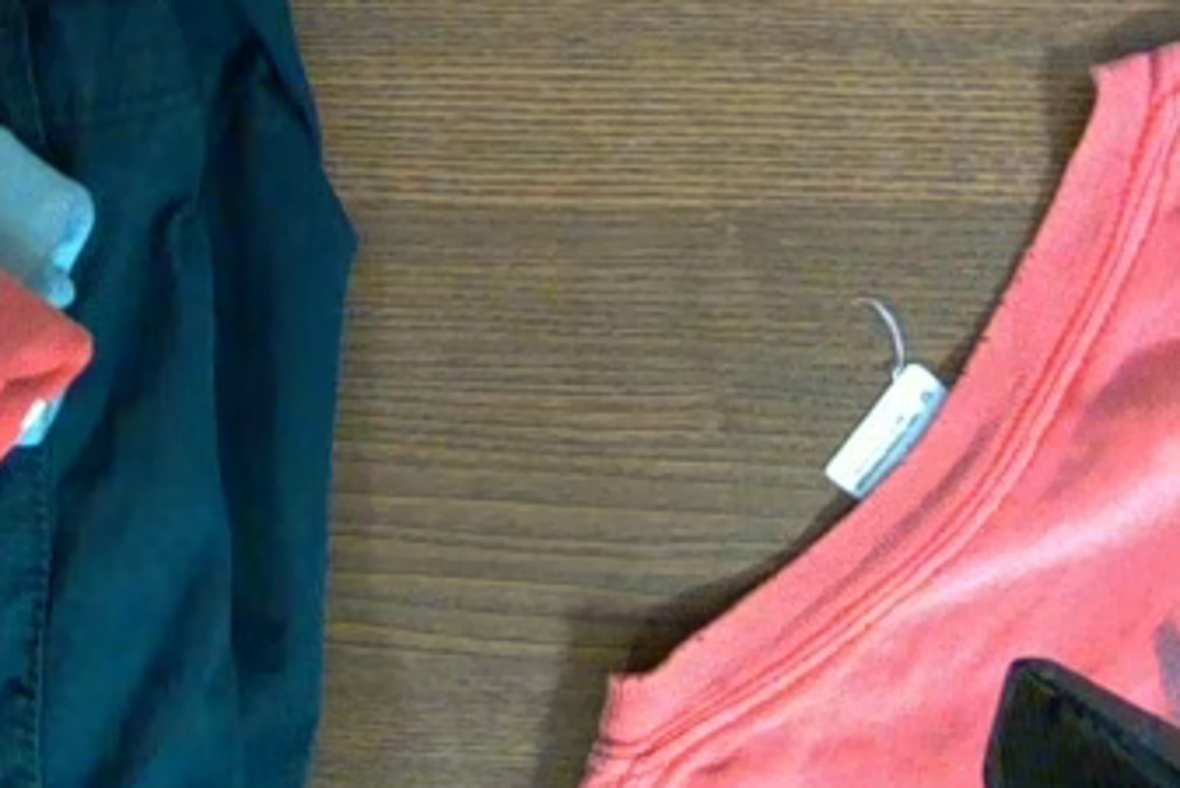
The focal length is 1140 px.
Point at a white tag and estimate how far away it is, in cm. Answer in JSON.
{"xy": [891, 429], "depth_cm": 25.3}
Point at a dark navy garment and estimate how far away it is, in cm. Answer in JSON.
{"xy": [113, 614], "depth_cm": 22.3}
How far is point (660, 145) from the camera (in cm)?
26.2
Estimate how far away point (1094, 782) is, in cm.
8.1
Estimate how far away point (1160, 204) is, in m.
0.25
